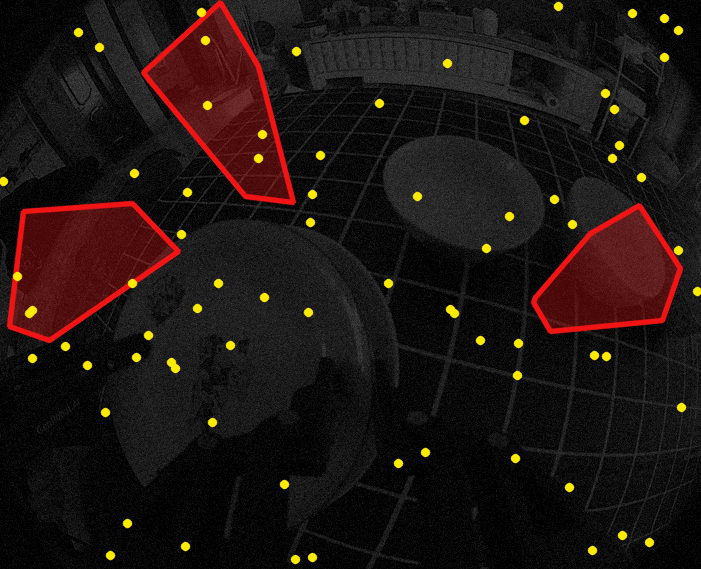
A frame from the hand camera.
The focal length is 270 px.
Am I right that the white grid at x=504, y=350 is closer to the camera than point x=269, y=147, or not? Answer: Yes.
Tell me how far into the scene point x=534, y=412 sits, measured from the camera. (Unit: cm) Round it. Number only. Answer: 14
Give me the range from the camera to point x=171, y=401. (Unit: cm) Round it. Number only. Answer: 14
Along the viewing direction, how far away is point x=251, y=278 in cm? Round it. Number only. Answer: 15
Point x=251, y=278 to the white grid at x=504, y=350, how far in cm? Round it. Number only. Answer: 17
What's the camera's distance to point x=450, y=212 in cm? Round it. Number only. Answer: 19
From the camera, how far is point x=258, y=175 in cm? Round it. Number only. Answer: 27
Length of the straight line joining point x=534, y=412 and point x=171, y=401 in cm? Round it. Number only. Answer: 24
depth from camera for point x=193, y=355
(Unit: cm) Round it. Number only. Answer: 15
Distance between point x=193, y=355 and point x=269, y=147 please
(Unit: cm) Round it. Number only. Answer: 28
